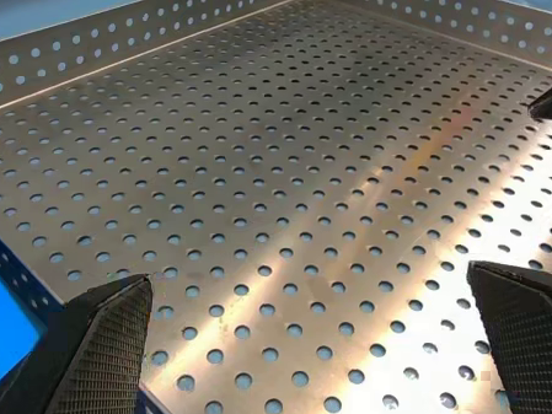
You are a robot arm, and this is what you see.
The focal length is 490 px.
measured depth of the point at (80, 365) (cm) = 6.9
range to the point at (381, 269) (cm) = 22.6
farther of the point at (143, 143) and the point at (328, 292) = point at (143, 143)
